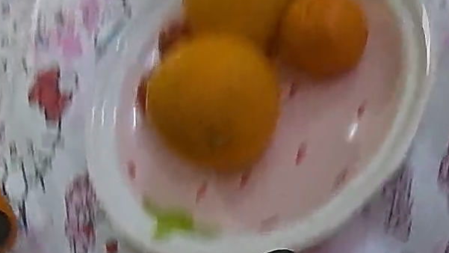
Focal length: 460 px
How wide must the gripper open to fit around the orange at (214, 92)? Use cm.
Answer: 6.3
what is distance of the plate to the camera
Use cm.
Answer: 21.8
